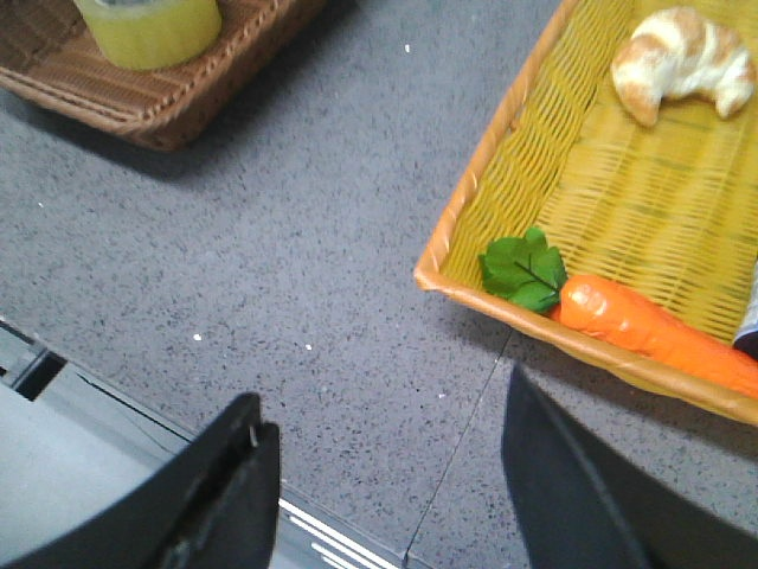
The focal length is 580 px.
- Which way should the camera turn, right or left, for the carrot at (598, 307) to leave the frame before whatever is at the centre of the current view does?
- left
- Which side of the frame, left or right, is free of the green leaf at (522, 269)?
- left
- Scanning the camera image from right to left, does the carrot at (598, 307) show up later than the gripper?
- no
